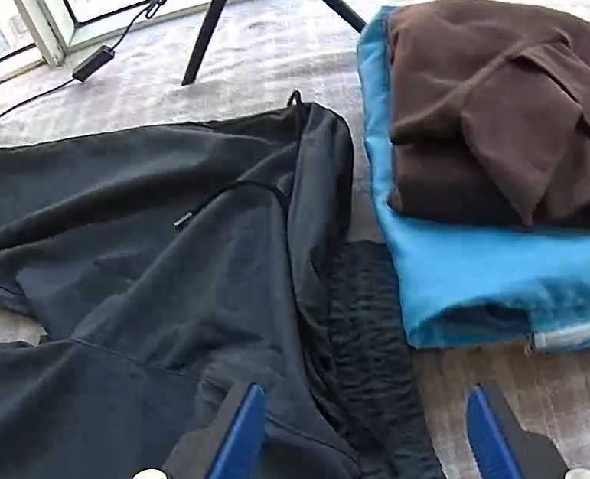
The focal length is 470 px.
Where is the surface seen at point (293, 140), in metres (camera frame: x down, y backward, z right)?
(-0.077, -0.362, -0.002)

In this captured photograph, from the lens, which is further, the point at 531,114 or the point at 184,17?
the point at 184,17

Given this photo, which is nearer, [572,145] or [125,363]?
[572,145]

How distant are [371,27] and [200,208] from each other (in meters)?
0.20

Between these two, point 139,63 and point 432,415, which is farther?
point 139,63

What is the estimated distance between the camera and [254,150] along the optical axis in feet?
1.22

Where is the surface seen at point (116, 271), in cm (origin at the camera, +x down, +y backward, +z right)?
(2.3, -34.5, -13.8)

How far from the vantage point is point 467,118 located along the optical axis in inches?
9.46

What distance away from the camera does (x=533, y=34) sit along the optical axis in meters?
0.28

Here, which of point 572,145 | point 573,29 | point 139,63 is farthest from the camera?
point 139,63

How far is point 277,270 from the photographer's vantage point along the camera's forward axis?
0.947ft

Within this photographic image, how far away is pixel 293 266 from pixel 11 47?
626 millimetres

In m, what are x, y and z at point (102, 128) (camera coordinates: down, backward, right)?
(-0.120, -0.473, -0.211)

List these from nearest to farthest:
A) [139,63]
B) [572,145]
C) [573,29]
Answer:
[572,145] < [573,29] < [139,63]

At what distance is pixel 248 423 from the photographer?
0.325 ft

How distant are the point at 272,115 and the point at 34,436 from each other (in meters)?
0.31

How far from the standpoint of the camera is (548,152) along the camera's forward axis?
0.23 m

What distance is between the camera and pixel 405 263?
0.801 ft

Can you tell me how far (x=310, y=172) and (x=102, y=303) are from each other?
6.98 inches

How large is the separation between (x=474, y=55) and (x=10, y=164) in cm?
46.6

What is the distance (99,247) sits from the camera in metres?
0.36

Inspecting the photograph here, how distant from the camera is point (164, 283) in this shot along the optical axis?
31.1 centimetres

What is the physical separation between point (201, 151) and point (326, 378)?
21.6cm
